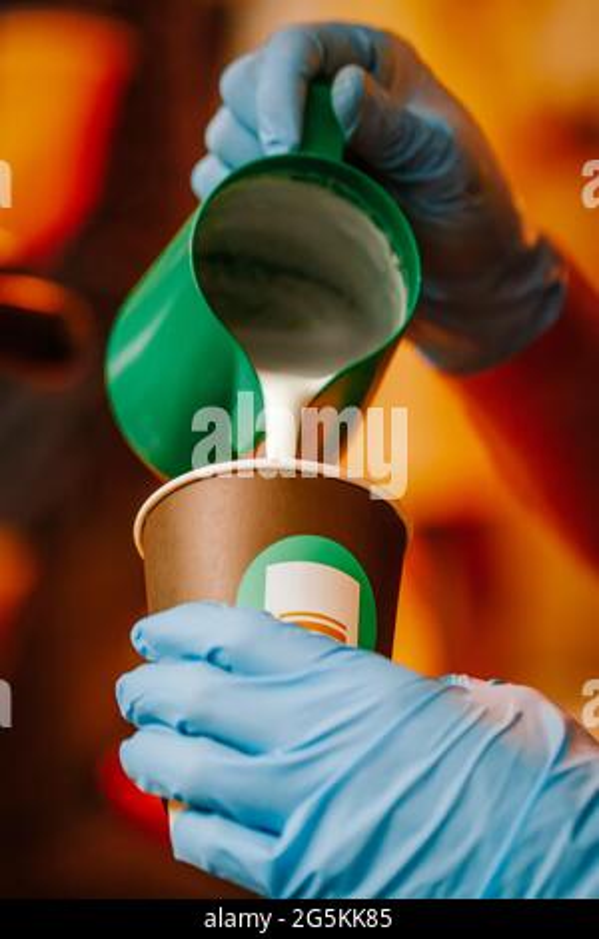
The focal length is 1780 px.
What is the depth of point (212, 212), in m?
0.610
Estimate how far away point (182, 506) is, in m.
0.543
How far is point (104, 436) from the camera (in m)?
1.007
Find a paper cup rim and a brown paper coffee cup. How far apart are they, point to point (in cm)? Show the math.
Paper cup rim: at (260, 466), depth ≈ 53.0 cm
Brown paper coffee cup: at (278, 546), depth ≈ 53.1 cm
Offset across the image ≈ 2.4 cm
Depth offset = 53.1 - 53.0 = 0.1 cm
Straight-line distance = sqrt(offset across the image^2 + depth offset^2) = sqrt(2.4^2 + 0.1^2) = 2.4 cm
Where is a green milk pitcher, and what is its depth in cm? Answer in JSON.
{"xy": [266, 298], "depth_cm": 63.7}
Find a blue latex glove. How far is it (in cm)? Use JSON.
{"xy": [416, 172], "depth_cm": 72.9}
